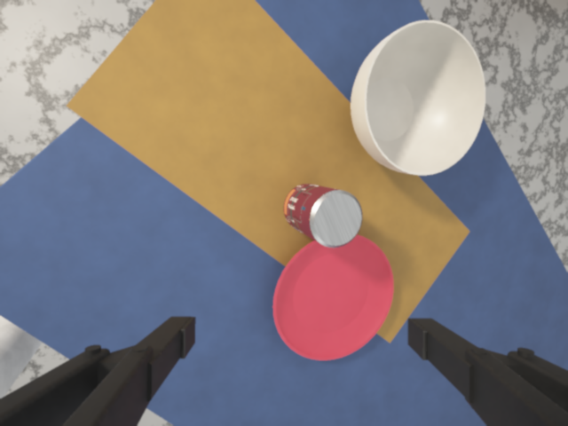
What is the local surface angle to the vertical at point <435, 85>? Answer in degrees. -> Approx. 42°.
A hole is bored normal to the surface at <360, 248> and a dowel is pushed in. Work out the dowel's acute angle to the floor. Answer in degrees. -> Approx. 65°.
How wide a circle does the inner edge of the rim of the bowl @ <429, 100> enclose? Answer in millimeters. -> Approx. 194 mm.
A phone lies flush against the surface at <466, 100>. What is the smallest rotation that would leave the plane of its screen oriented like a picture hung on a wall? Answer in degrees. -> Approx. 11°.
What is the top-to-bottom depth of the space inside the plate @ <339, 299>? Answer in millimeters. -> Approx. 18 mm.
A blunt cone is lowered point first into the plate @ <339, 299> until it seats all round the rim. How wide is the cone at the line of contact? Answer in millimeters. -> Approx. 208 mm.
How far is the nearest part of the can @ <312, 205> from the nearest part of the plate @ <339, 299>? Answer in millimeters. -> Approx. 11 mm.
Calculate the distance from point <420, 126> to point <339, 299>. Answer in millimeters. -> Approx. 317 mm.
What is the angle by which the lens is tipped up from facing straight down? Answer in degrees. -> Approx. 21°.
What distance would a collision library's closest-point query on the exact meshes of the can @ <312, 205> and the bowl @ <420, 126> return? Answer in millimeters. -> Approx. 70 mm.
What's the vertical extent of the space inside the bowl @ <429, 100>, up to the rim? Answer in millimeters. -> Approx. 90 mm.
